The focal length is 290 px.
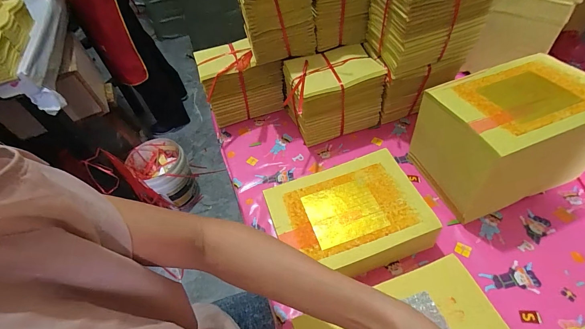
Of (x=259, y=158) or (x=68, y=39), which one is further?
(x=68, y=39)

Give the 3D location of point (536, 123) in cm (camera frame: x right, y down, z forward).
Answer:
(32.4, -5.5, 38.9)

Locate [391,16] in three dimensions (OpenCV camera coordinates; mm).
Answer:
(163, -242, 480)

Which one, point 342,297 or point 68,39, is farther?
point 68,39

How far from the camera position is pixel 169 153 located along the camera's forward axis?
1.37 meters

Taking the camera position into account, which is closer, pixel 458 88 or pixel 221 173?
pixel 458 88

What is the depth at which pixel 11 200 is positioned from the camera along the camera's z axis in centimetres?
16.6

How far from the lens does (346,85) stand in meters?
0.52

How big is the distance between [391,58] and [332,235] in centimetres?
32.3

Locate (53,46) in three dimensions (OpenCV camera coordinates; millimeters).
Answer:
(-838, -413, 1027)

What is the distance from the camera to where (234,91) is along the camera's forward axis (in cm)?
61.1

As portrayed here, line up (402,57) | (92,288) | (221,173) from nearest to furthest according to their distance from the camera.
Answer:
(92,288) → (402,57) → (221,173)

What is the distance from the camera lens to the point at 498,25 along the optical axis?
21.42 inches

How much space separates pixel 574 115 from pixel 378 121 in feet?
0.98

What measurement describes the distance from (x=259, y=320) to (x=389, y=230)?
321 millimetres

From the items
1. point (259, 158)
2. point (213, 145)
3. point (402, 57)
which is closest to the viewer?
point (402, 57)

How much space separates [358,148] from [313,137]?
0.09m

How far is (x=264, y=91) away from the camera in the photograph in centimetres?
63.0

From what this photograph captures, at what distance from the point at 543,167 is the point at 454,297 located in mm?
247

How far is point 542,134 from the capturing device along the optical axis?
375mm

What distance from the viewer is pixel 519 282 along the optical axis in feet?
1.36

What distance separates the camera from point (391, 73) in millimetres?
529

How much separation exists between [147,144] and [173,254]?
1.19 m
